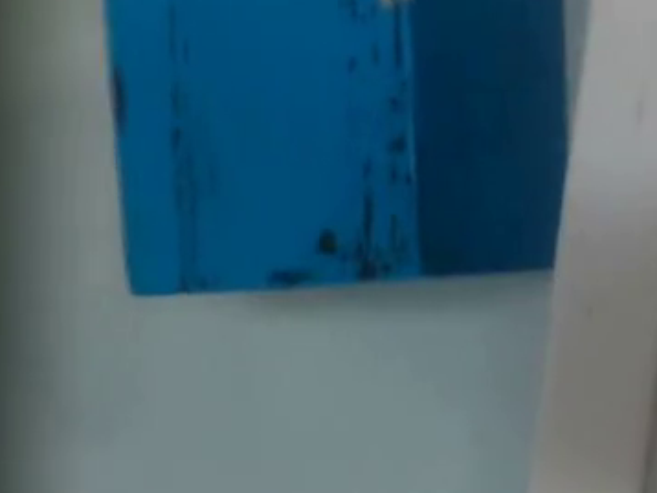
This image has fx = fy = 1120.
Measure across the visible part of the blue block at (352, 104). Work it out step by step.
Real size ~ 7.1 cm
Opposite edges: (115, 114), (566, 96)
Apparent size = sqrt((566 - 115)**2 + (114 - 96)**2) = 451 px
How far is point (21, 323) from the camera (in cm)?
25.8
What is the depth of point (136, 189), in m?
0.17
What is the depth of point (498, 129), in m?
0.16
